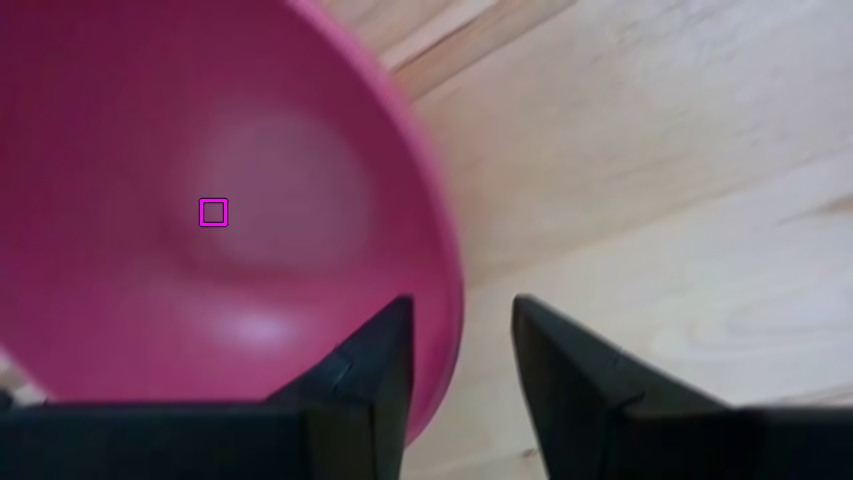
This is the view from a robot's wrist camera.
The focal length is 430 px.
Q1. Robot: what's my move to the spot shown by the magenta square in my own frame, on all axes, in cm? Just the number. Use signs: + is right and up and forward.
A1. -10.3, 0.5, 8.1

